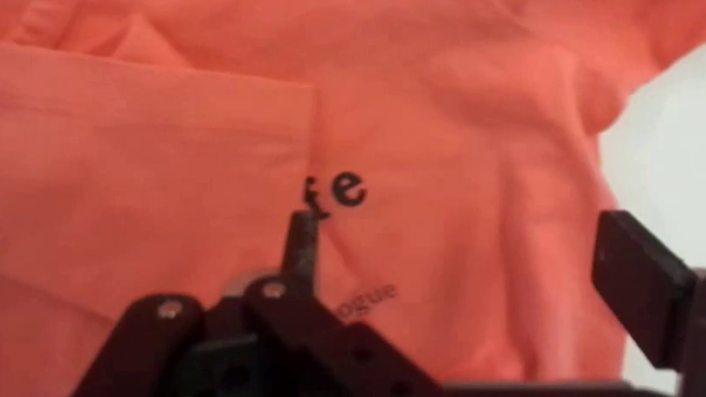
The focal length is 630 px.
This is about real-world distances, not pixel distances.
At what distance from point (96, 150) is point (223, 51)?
2.06 inches

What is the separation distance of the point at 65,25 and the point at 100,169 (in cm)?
4.7

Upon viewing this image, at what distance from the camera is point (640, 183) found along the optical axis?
23.6cm

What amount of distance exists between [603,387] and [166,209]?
0.510ft

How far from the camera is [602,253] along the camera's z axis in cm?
16.2

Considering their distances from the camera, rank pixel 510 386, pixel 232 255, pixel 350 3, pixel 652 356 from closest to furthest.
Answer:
pixel 510 386 → pixel 652 356 → pixel 350 3 → pixel 232 255

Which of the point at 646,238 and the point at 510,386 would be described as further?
the point at 646,238

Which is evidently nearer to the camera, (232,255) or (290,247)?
(290,247)

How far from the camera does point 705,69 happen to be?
0.223 m

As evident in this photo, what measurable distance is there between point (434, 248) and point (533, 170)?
45mm

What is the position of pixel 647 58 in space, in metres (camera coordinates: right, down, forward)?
(0.100, -0.048, 0.214)

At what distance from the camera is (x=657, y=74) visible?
0.710 feet

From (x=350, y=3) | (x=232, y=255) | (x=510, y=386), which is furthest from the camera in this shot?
(x=232, y=255)

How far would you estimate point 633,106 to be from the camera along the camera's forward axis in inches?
8.84

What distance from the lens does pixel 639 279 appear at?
14.2 cm

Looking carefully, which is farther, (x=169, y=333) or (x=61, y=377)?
(x=61, y=377)

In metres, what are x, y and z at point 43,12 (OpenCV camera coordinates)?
(-0.094, -0.057, 0.187)

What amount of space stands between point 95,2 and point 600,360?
22.0 centimetres

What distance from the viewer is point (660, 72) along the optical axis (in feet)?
0.710

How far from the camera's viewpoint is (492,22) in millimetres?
197

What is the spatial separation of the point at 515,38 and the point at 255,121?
0.289 ft

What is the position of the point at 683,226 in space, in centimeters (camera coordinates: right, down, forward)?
(12.6, 1.0, 24.6)

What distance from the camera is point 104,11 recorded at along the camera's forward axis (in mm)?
189
